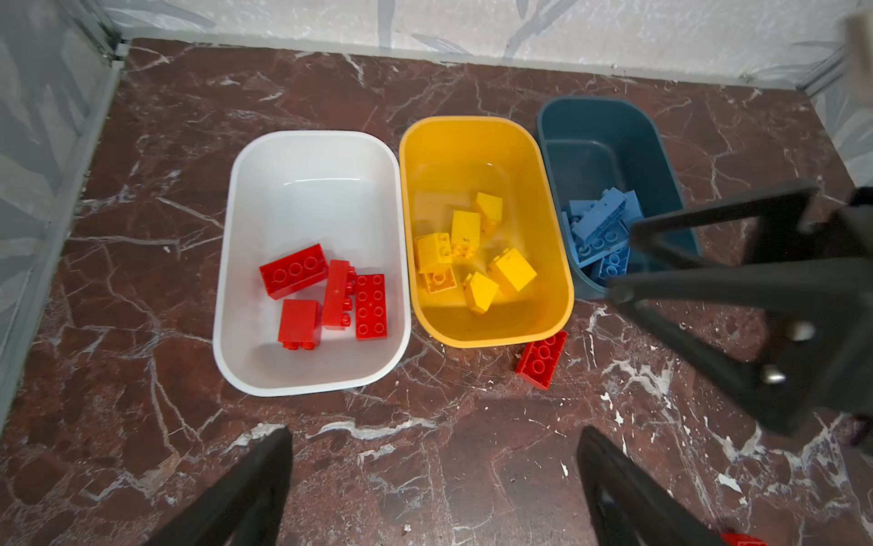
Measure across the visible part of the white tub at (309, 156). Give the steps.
True size ≈ 24.8 cm
Opposite edges: (301, 131), (315, 393)
Size in pixels = √((315 − 301)² + (393 − 131)²) = 262 px
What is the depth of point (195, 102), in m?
0.394
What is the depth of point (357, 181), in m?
0.380
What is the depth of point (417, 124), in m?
0.345
